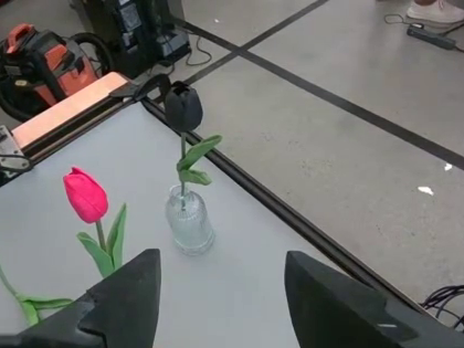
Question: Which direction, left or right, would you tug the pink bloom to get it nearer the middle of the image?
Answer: Right.

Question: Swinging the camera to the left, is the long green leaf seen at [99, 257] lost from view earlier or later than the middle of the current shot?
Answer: Later.

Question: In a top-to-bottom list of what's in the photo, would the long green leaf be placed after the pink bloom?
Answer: Yes.

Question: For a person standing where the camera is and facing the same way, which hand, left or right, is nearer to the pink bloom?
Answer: Left.

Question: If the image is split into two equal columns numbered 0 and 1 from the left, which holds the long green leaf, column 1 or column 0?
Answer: Column 0.

